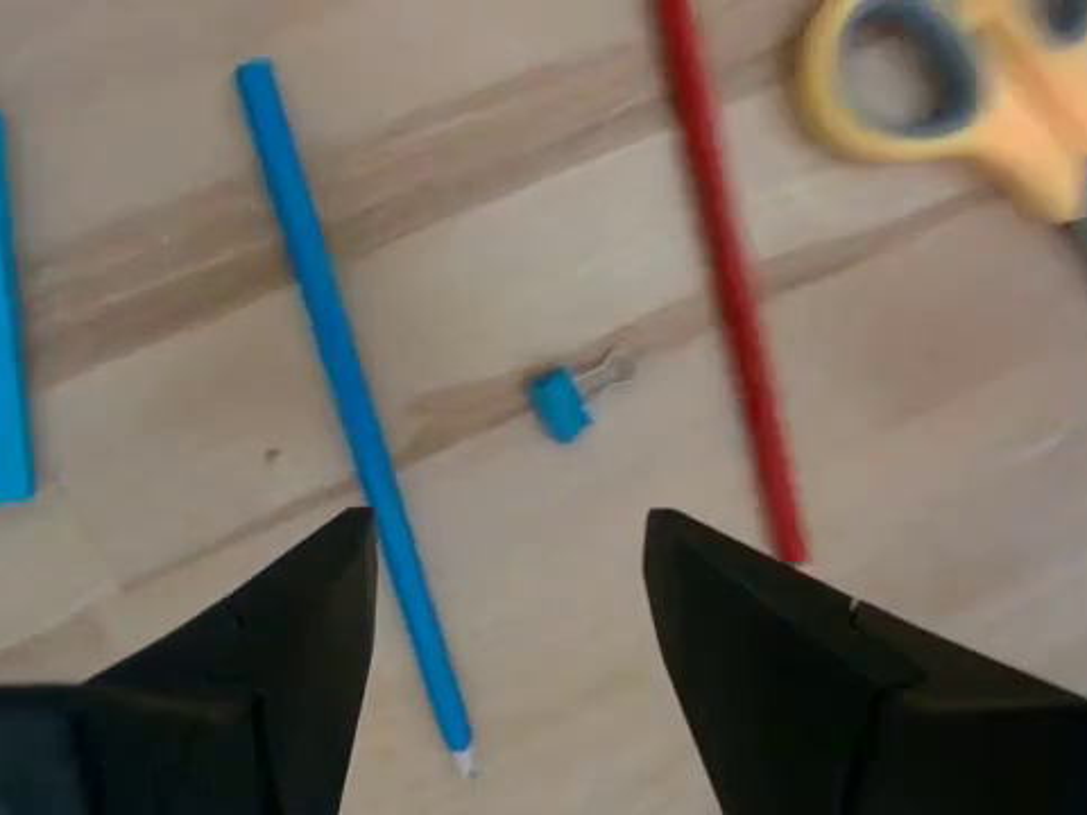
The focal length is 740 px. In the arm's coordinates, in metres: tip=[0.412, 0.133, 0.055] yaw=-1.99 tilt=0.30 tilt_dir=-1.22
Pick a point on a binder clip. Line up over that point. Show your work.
Binder clip: pixel (562, 406)
Spot straight below the gripper: (427, 454)
Gap right in the image ≈ 0.029 m
Gap up in the image ≈ 0.011 m
Image right, in the arm's axes = (cos(yaw), sin(yaw)) = (cos(-1.99), sin(-1.99)) = (-0.407, -0.913)
Image up, in the arm's axes = (-sin(yaw), cos(yaw)) = (0.913, -0.407)
Move = gap right × image right + gap up × image up = 0.029 × (-0.407, -0.913) + 0.011 × (0.913, -0.407) = (-0.002, -0.031) m
Target = tip + move = (0.412, 0.133) + (-0.002, -0.031) = (0.410, 0.102) m
Distance to move = √((-0.002)² + (-0.031)²) = 0.031 m
Lined up before the move (within 0.02 m)? 0.031 ≥ 0.02, so no
